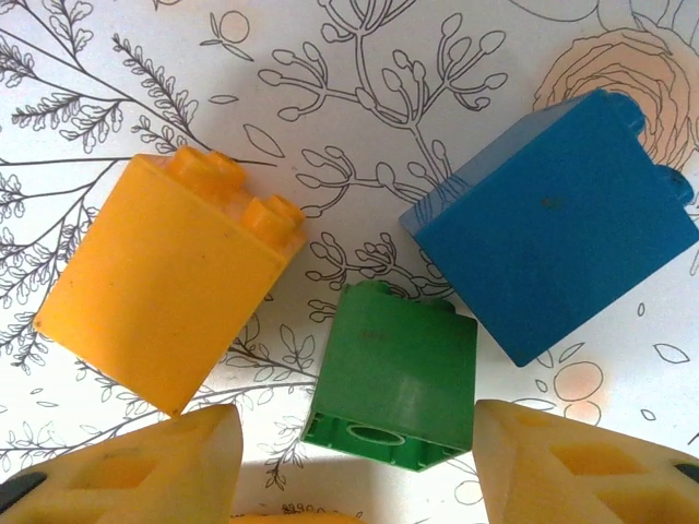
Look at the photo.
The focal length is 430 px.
- Suppose the green brick at (393, 371) is moved to where the orange brick at (164, 289) now sits. Which way does it go in the image, left or right?
- left
- Measuring each object's horizontal distance from the right edge of the image, which is closer, the green brick at (393, 371) or the blue brick at (556, 224)?
- the blue brick
- From the middle of the image, which direction, right or left, should a sideways sweep go so that it meets the blue brick at (556, 224) on its way to the border?
- right
